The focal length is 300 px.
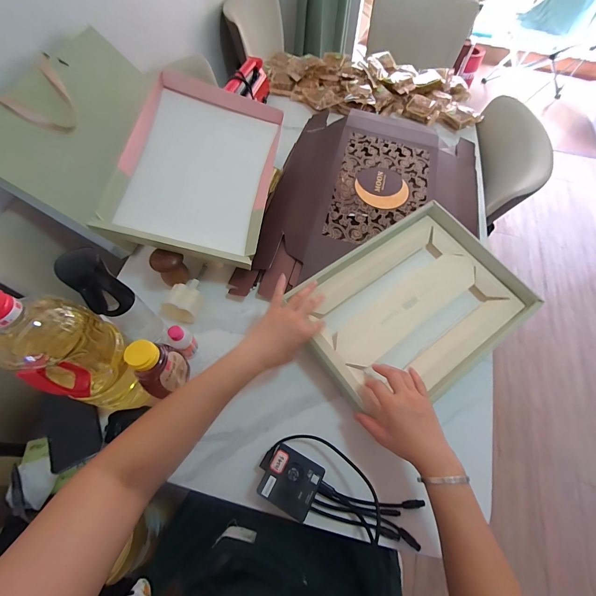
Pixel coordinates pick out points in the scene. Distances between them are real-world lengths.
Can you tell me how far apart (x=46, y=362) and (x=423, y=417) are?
0.473 m

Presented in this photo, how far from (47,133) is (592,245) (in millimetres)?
2288

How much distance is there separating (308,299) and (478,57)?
2574mm

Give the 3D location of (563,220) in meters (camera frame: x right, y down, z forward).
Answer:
(1.453, -0.423, 1.637)

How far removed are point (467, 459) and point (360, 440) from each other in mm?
177

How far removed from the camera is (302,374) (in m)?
0.543

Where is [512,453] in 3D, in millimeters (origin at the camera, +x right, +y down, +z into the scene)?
(822, 595, 1146)

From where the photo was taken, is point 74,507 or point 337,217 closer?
point 74,507

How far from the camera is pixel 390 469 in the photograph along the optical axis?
474mm

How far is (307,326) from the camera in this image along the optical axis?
47.1 centimetres

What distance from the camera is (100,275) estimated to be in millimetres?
384

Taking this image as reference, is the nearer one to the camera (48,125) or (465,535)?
(465,535)

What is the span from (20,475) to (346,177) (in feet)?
2.924

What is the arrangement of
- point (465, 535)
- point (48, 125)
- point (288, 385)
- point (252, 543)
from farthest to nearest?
point (48, 125) > point (288, 385) > point (252, 543) > point (465, 535)

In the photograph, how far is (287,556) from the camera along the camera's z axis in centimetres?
41.5

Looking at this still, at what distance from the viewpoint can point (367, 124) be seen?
31.93 inches

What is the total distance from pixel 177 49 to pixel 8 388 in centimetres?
113.7

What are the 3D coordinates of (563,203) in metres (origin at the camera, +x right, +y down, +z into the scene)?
(1.463, -0.520, 1.652)

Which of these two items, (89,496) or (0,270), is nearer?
(89,496)

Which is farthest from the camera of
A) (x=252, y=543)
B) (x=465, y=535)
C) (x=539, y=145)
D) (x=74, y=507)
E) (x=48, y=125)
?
(x=539, y=145)

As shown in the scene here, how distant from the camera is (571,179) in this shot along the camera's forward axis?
1680 millimetres

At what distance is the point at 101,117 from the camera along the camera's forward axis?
0.680 meters

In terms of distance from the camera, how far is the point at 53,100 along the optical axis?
0.602 metres
